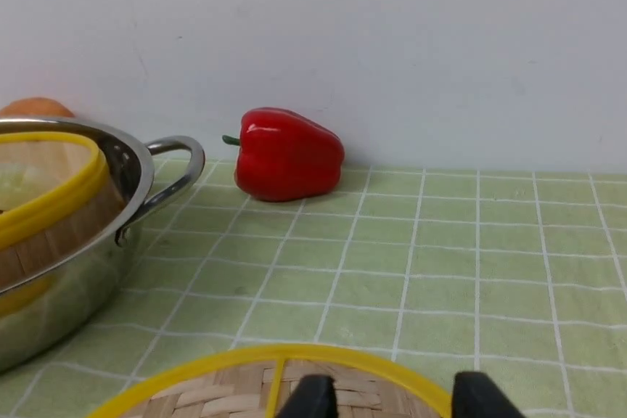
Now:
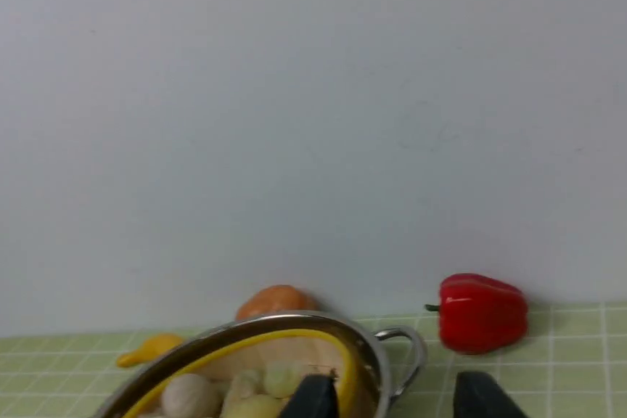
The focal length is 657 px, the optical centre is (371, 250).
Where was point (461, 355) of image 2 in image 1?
[256, 200]
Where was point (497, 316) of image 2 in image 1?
[303, 156]
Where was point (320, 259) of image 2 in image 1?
[99, 68]
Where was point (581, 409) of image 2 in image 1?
[379, 259]
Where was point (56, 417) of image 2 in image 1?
out of view
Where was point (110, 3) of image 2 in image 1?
out of view
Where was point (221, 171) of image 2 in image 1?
out of view
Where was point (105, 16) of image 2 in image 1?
out of view
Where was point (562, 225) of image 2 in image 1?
[394, 63]
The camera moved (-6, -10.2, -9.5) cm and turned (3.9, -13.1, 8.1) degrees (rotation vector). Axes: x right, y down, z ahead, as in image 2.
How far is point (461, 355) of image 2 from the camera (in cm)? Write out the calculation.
Match in image 1: (256, 200)
Lens distortion: small
With the camera's turn undone = (256, 200) rotated by (-3.9, 13.1, -8.1) degrees = (404, 251)
Disparity in y = 251 - 355 = -104 px
Pixels from centre = 251 - 250 = 1 px
Depth = (focal length * move down - pixels from centre * move ahead) / disparity = (657 * (-10.2) - 1 * (-9.5)) / (-104) = (-6701.4 - (-9.5)) / (-104) = -6691.9 / (-104) = 64.3 cm
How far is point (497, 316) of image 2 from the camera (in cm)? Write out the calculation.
Match in image 1: (303, 156)
Lens distortion: small
With the camera's turn undone = (303, 156) rotated by (-3.9, 13.1, -8.1) degrees = (444, 201)
Disparity in y = 201 - 316 = -115 px
Pixels from centre = 201 - 250 = -49 px
Depth = (focal length * move down - pixels from centre * move ahead) / disparity = (657 * (-10.2) - (-49) * (-9.5)) / (-115) = (-6701.4 - 465.5) / (-115) = -7166.9 / (-115) = 62.3 cm
